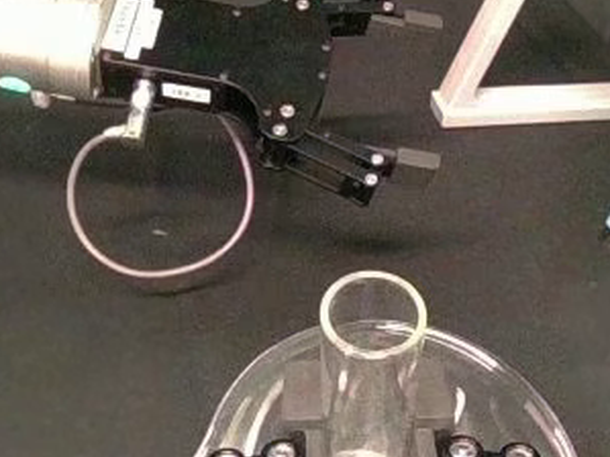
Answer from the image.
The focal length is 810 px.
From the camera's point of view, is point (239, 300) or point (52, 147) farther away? Point (52, 147) sits farther back.
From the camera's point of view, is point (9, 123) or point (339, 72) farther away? Point (339, 72) sits farther back.
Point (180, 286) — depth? Maybe 39.9 cm.
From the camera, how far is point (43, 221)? Somewhere near 41.9 cm.
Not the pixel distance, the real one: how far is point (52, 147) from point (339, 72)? They're about 20.0 cm apart.
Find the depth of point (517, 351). Looks like 39.7 cm.
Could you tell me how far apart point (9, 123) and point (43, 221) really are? They're about 9.0 cm apart.
